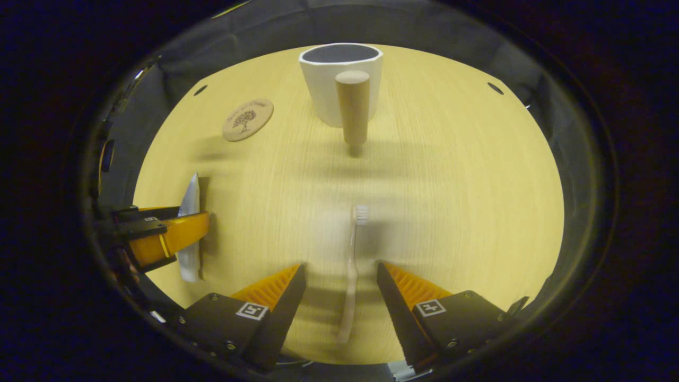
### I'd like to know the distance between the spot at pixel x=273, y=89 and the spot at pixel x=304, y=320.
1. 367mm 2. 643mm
1

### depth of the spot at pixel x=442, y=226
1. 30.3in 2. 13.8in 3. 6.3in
3

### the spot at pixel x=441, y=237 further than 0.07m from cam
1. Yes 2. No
1

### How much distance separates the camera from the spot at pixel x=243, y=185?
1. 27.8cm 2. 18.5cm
2

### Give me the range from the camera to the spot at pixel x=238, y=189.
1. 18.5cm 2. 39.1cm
1

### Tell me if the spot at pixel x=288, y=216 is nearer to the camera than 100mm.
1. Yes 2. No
2

